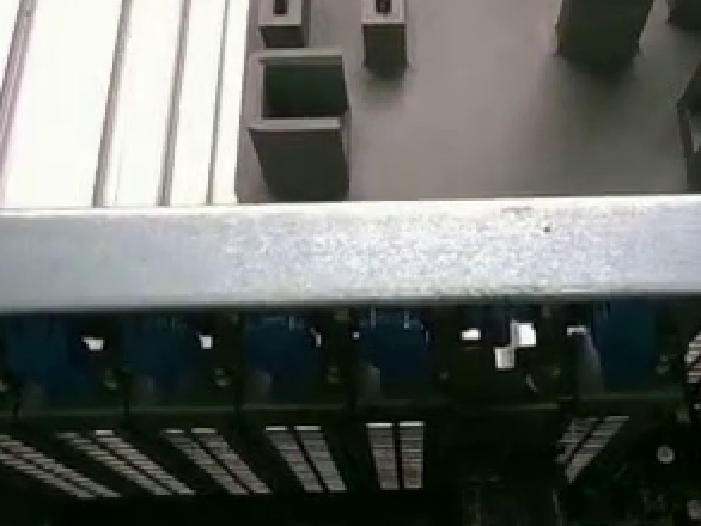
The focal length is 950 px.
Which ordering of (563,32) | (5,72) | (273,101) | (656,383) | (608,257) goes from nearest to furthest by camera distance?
(608,257) → (656,383) → (273,101) → (563,32) → (5,72)

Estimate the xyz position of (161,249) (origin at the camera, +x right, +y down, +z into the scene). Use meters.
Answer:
(-0.028, -0.002, 0.144)

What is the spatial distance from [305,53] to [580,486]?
157mm

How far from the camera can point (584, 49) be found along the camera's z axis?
338mm

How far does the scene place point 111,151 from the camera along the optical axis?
1.138 ft

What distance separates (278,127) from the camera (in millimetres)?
296

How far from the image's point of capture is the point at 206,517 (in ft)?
0.91

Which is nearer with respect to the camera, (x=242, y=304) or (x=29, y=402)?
(x=242, y=304)

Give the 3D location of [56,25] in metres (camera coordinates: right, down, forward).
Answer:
(-0.113, -0.092, 0.370)

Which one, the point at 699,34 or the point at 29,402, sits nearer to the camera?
the point at 29,402

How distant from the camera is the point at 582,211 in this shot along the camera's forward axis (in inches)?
5.56

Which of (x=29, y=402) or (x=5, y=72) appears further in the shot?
(x=5, y=72)

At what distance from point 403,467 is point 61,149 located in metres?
0.19

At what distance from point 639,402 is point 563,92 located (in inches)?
7.45

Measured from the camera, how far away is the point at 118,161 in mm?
345

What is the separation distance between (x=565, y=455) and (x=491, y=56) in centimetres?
17.4

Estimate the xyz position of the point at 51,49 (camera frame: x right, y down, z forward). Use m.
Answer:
(-0.113, -0.082, 0.365)

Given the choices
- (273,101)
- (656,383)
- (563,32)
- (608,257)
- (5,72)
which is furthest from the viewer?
(5,72)

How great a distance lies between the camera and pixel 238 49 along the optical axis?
0.36m

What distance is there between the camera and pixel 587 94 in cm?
33.8

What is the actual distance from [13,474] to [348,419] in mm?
91

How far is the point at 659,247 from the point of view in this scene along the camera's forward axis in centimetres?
13.8

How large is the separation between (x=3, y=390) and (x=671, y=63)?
0.860 ft
